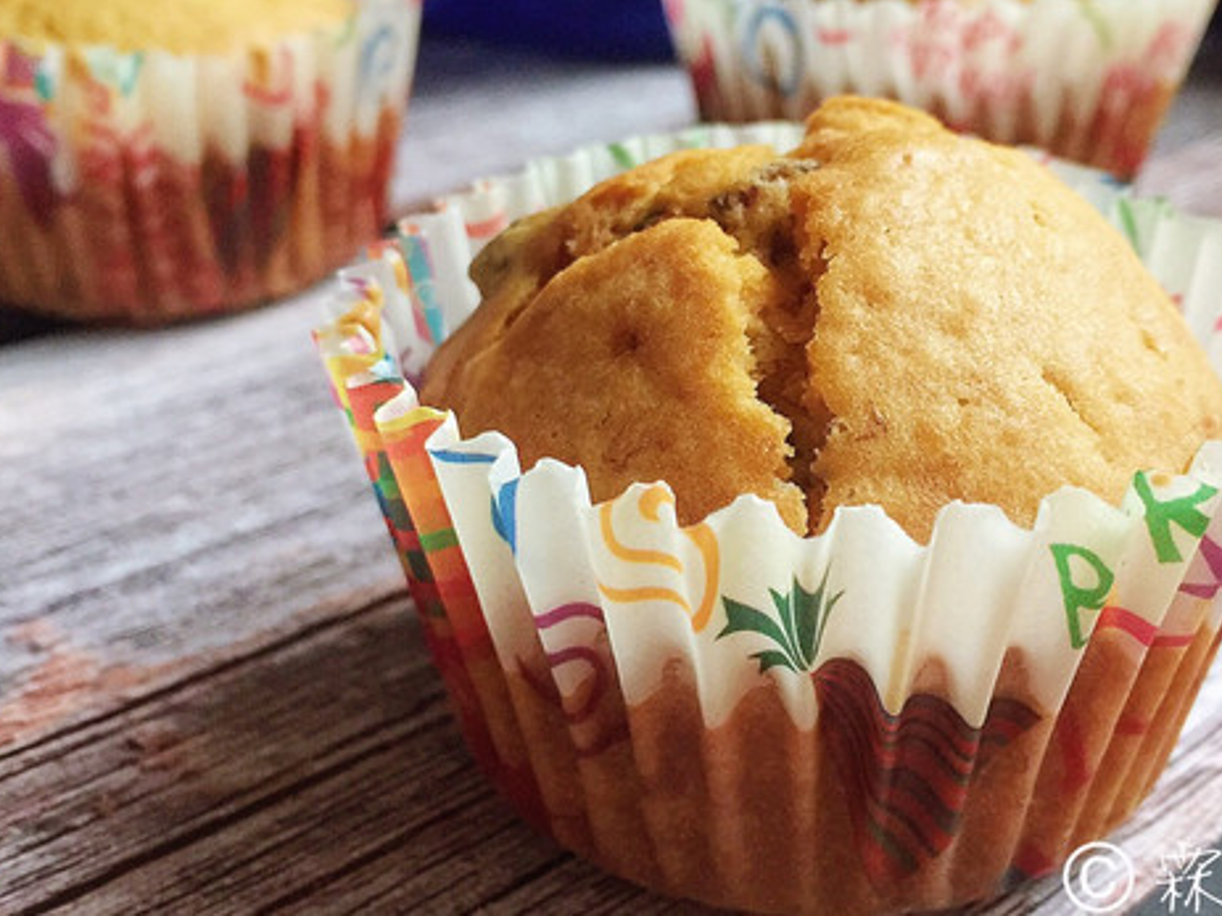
The distance from the camera to the muffin in background liner at 948,46 is 27.0 centimeters.
The distance from the camera to the muffin at 835,328 is 19.3 centimeters.
